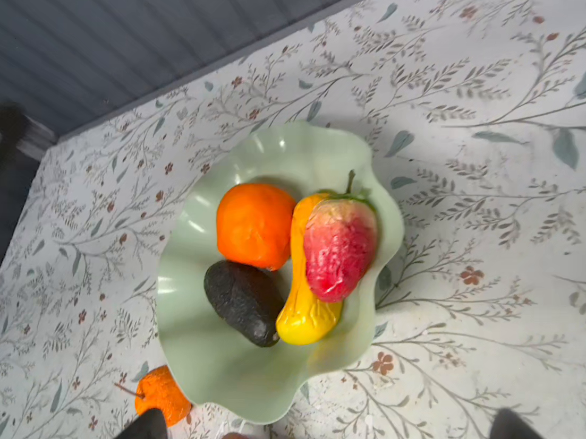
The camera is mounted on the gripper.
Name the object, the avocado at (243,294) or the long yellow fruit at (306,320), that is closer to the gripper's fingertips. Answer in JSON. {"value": "long yellow fruit"}
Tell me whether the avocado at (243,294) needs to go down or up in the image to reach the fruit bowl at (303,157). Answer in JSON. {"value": "up"}
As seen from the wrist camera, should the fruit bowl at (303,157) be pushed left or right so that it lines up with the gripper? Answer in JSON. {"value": "right"}
